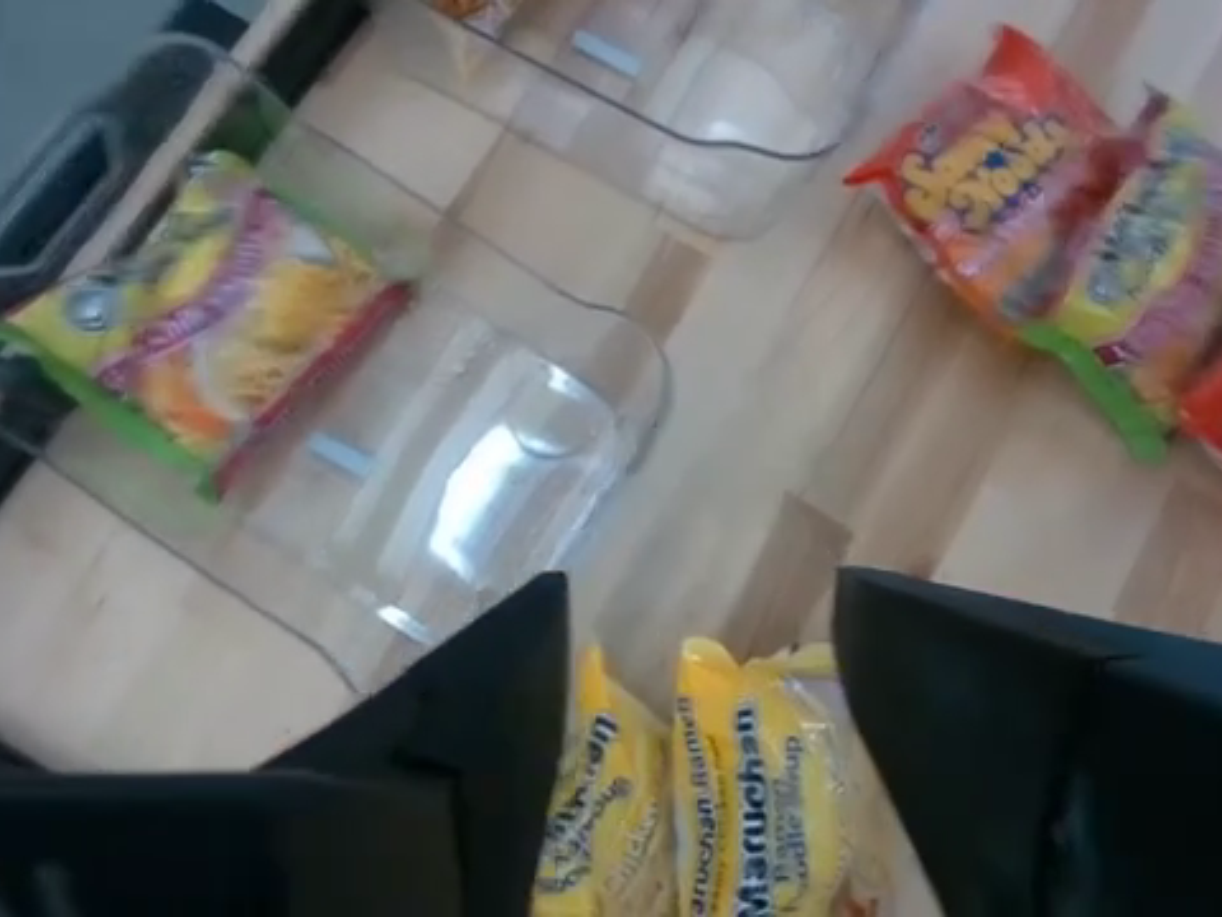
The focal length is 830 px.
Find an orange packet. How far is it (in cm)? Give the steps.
Position in the image: (991, 177)
Edges: (928, 258), (1090, 100)
Size in pixels = √((1090 - 928)² + (258 - 100)²) = 226 px
True size ≈ 11.8 cm
Distance = focal length · true size / size in pixels = 830 · 11.8 / 226 = 43.3 cm
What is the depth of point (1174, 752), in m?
0.050
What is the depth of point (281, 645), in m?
0.379
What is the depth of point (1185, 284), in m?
0.391
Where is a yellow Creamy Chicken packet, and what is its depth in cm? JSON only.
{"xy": [765, 778], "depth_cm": 32.2}
